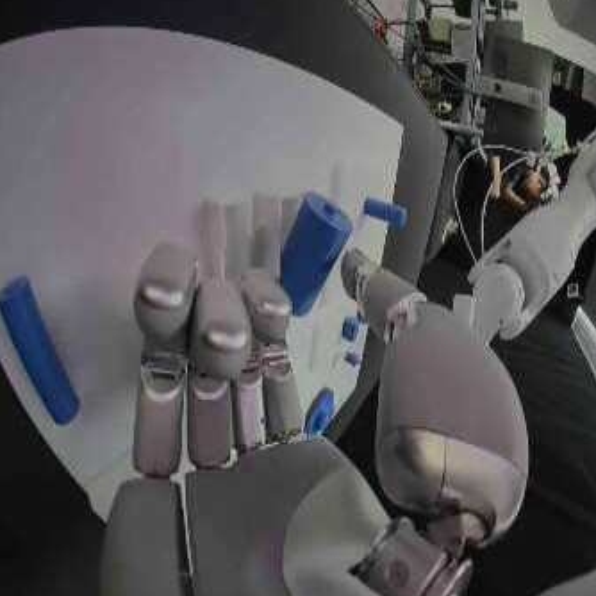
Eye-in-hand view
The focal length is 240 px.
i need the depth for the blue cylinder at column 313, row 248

14.6 centimetres.

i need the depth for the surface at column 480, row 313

29.2 centimetres.

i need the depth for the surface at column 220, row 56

9.2 centimetres.

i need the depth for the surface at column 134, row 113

7.5 centimetres.

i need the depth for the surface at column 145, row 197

9.1 centimetres.

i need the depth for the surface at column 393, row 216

21.3 centimetres.

